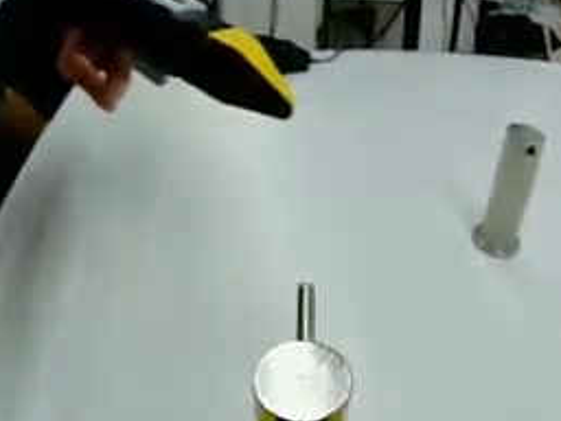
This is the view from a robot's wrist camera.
The point at (5, 384) is at a depth of 0.15m.
Seen from the camera, of the point at (483, 42) and the point at (75, 198) the further one is the point at (483, 42).
In the real scene, the point at (5, 384) and the point at (483, 42) are separated by 2.42m, point to point.
The depth offset of the point at (522, 7) relative to the point at (134, 413) is 1.85m.
Going straight from the point at (272, 77) to the point at (522, 7) covers 2.41m.
Seen from the camera, the point at (312, 185) lies at a depth of 0.27m.
The point at (272, 77) lies at roughly 0.17m from the camera.
Measured point to point, the point at (75, 198) and the point at (312, 185) are 0.14m apart.
